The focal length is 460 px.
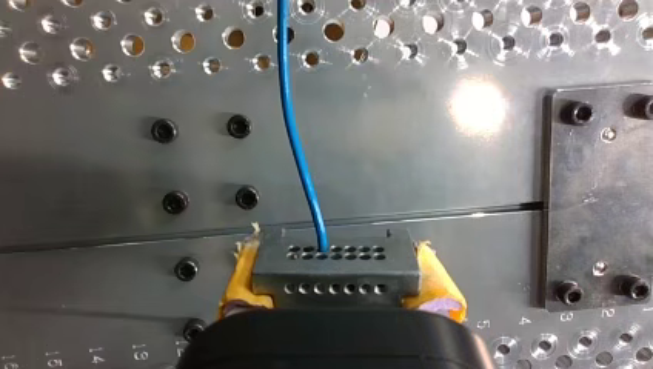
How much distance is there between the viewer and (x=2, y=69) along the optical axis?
0.185 metres

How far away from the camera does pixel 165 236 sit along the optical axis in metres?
0.204

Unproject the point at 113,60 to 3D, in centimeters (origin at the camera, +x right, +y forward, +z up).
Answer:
(-8.6, 18.6, 5.5)

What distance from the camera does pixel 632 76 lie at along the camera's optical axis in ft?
0.642

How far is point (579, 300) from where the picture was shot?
21.0 cm

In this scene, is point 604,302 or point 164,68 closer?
point 164,68

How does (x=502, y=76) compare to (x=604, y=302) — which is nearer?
(x=502, y=76)

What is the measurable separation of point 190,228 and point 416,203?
0.328ft

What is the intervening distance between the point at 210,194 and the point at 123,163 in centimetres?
3.8

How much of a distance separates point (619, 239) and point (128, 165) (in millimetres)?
217

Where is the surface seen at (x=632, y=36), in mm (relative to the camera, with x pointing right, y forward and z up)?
(126, 192, 67)

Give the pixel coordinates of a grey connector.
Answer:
[336, 262]

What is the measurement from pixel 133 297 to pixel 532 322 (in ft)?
0.607

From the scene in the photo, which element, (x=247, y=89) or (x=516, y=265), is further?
(x=516, y=265)

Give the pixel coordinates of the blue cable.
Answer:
(293, 129)

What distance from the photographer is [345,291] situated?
107mm

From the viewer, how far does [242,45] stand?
0.187 metres

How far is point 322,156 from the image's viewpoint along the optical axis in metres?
0.198

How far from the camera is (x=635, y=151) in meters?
0.199
